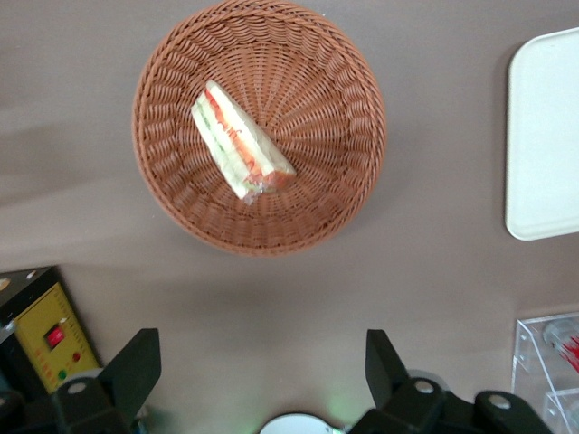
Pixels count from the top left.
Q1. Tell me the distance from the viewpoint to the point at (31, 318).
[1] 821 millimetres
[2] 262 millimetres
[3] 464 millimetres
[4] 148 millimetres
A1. 3

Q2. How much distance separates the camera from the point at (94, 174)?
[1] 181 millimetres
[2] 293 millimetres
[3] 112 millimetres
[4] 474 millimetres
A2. 4

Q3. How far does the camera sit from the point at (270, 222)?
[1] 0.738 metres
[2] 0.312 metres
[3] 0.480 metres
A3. 3

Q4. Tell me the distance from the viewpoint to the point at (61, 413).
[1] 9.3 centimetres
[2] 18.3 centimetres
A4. 1

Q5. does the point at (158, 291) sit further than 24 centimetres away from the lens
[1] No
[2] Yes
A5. 2

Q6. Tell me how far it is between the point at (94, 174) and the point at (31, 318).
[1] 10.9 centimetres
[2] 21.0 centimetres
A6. 2

